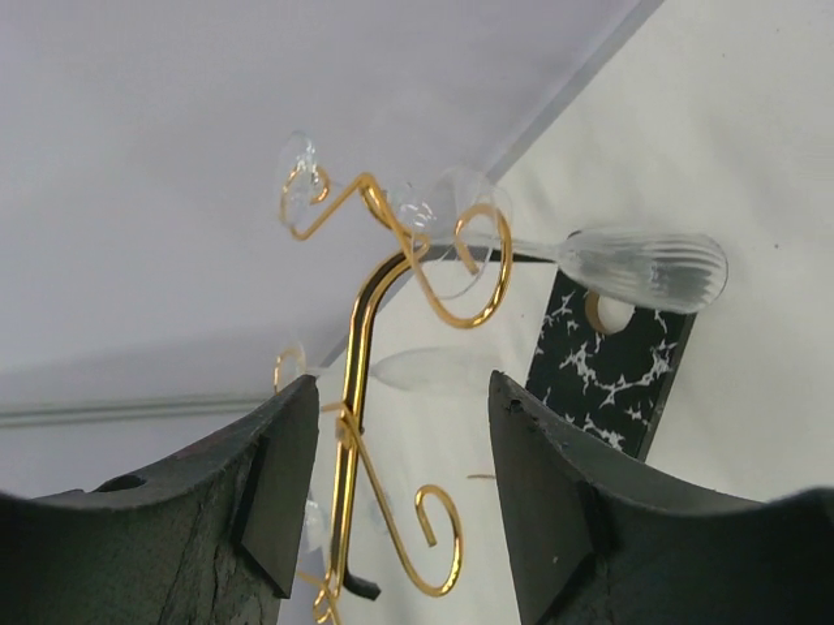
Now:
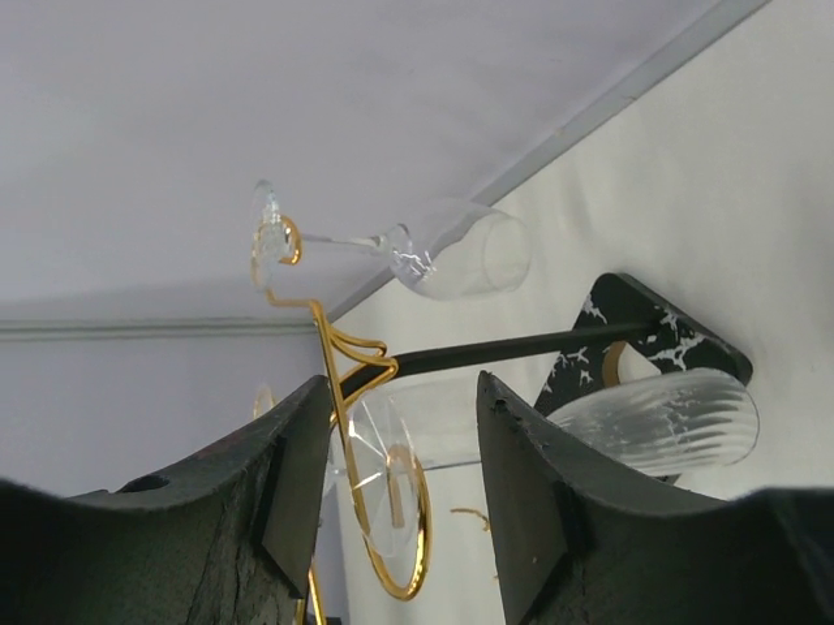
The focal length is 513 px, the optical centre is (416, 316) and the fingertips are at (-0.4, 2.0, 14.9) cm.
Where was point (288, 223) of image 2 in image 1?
[316, 171]
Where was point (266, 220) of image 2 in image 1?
[300, 167]
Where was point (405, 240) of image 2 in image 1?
[410, 195]
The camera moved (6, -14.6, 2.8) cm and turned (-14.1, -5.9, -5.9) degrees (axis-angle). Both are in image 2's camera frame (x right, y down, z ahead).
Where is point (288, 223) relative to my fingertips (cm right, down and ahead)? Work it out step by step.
Match in image 1: (316, 171)
Lens distortion: small
Corrected for the turn = (316, 171) rotated by (14.1, 5.9, 5.9) degrees = (386, 16)
Parallax in y = 16 − 223 = -207 px
Pixels from centre = 16 − 316 = -300 px
Depth = (focal length × move down − pixels from centre × move ahead) / parallax = (513 × (-14.6) − (-300) × 2.8) / (-207) = (-7489.8 − (-840)) / (-207) = -6649.8 / (-207) = 32.1 cm
Right of the camera = (x − centre x) × depth / focal length = (288 − 416) × 32.1 / 513 = -8.0 cm
Down from the camera = (y − centre y) × depth / focal length = (223 − 316) × 32.1 / 513 = -5.8 cm
From the fingertips = (right, down, depth) − fingertips = (-8.0, -5.8, 32.1) − (-0.4, 2.0, 14.9) = (-7.6, -7.8, 17.2) cm
Between the fingers? no
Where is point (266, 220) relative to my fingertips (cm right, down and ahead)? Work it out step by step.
Match in image 1: (300, 167)
Lens distortion: small
Corrected for the turn = (300, 167) rotated by (14.1, 5.9, 5.9) degrees = (369, 11)
Parallax in y = 11 − 220 = -209 px
Pixels from centre = 11 − 316 = -305 px
Depth = (focal length × move down − pixels from centre × move ahead) / parallax = (513 × (-14.6) − (-305) × 2.8) / (-209) = (-7489.8 − (-854)) / (-209) = -6635.8 / (-209) = 31.8 cm
Right of the camera = (x − centre x) × depth / focal length = (266 − 416) × 31.8 / 513 = -9.3 cm
Down from the camera = (y − centre y) × depth / focal length = (220 − 316) × 31.8 / 513 = -6.0 cm
From the fingertips = (right, down, depth) − fingertips = (-9.3, -6.0, 31.8) − (-0.4, 2.0, 14.9) = (-8.9, -8.0, 16.9) cm
Between the fingers? no
